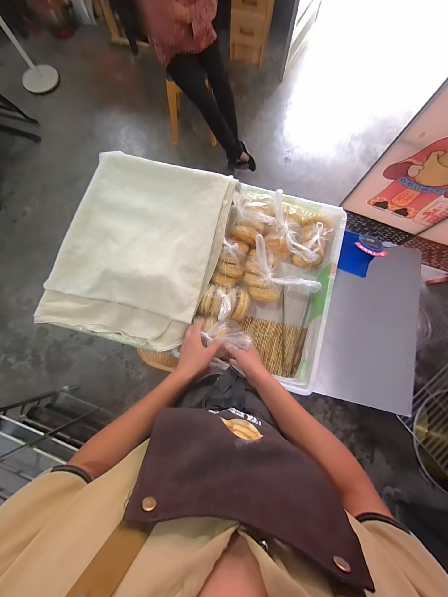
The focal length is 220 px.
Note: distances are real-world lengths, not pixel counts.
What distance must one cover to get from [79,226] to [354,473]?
920 millimetres

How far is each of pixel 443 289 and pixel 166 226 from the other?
203.7 centimetres

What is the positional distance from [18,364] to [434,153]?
2.629 m

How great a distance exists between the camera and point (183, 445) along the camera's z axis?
0.277m

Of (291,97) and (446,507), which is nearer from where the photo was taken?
(446,507)

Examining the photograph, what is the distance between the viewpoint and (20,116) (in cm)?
181.1

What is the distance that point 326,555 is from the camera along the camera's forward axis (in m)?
0.204

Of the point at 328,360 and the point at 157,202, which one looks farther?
the point at 328,360

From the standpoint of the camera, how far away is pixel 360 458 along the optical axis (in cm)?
145.3

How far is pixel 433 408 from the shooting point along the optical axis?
104.1cm

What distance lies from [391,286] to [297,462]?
80.6 centimetres

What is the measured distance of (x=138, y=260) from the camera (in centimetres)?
66.4

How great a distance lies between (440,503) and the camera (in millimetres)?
1231

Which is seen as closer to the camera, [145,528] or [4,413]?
[145,528]

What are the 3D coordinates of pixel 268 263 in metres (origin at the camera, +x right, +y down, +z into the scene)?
(0.142, -0.110, 0.683)

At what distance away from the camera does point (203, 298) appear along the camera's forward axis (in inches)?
26.33

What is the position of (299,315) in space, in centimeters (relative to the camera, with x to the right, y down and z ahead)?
(26.0, 5.9, 75.0)

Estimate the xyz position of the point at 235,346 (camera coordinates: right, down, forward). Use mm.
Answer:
(32, 129, 585)

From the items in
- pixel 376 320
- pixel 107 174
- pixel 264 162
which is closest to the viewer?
pixel 107 174

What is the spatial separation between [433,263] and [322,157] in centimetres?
128.4

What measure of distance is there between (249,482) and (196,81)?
204.0cm

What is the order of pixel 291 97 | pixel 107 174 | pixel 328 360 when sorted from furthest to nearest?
pixel 291 97, pixel 328 360, pixel 107 174

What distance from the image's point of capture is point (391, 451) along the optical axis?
139.9cm
